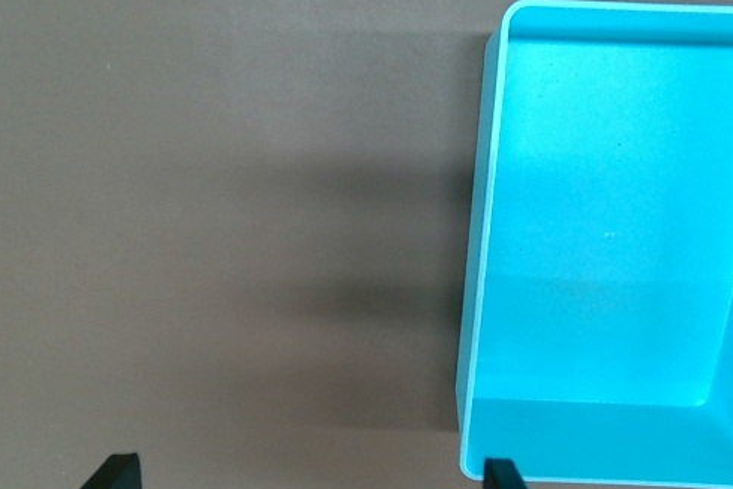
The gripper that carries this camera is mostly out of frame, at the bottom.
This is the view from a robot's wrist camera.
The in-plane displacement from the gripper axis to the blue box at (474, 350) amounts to 9.3 centimeters to the right and 2.7 centimeters down.
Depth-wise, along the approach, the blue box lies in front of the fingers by 22.8 centimeters.
